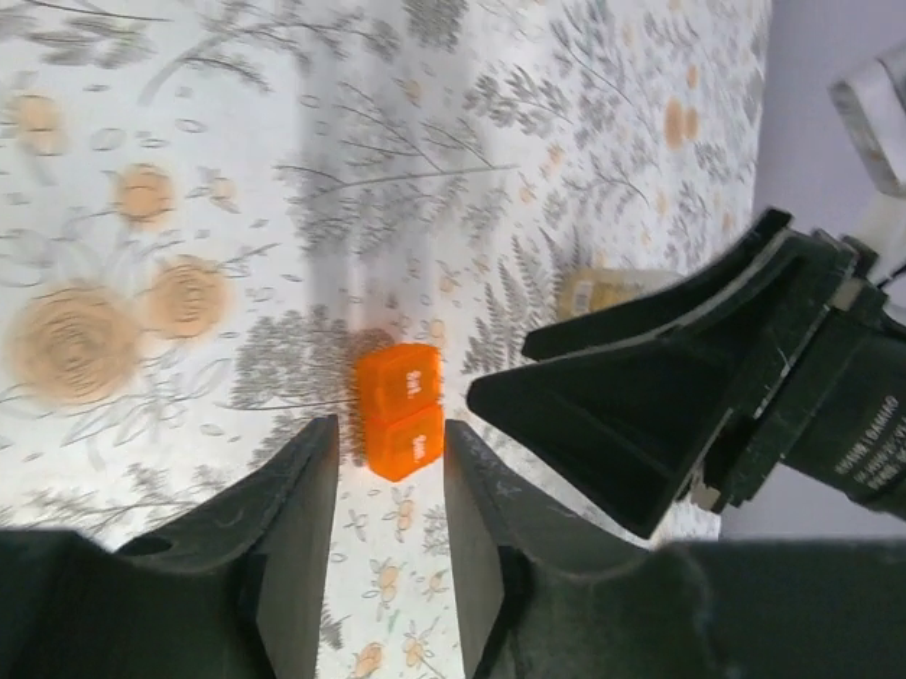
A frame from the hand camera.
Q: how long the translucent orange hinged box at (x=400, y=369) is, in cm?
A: 6.2cm
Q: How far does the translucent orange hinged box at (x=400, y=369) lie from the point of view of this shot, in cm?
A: 28.1cm
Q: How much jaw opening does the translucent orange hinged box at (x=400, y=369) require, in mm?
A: 40mm
